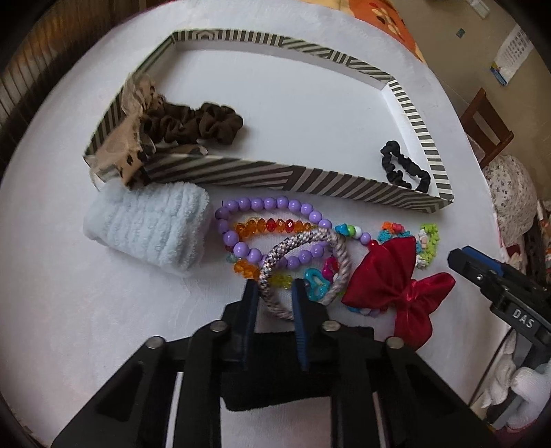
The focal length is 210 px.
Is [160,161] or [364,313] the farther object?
[364,313]

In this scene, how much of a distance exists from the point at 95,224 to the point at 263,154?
5.19 inches

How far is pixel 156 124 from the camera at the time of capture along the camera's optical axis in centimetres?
10.8

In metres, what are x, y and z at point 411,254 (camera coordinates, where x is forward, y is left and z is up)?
(0.128, -0.097, -0.017)

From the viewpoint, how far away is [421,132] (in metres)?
0.20

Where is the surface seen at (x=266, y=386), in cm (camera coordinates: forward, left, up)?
(9.9, 0.5, -9.0)

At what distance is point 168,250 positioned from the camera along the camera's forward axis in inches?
3.52

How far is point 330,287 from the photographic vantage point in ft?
0.44

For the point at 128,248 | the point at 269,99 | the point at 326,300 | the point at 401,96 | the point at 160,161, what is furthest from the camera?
the point at 401,96

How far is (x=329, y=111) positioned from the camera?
0.20 m

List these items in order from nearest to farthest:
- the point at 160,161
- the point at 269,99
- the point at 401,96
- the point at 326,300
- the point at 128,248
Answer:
1. the point at 128,248
2. the point at 160,161
3. the point at 326,300
4. the point at 269,99
5. the point at 401,96

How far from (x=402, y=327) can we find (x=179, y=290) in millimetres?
166

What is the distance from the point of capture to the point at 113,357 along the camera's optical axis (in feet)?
0.31

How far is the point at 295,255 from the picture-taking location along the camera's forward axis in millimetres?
140

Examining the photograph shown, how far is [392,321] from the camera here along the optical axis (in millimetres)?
149

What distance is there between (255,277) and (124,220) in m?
0.09

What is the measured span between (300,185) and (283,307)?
84 mm

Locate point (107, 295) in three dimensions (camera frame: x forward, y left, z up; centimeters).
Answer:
(10.7, 11.6, -4.5)

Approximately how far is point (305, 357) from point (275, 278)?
0.07 metres

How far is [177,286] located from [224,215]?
0.182 feet

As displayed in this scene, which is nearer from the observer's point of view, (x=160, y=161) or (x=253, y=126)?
(x=160, y=161)

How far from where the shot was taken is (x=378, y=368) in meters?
0.06

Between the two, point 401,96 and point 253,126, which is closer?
point 253,126
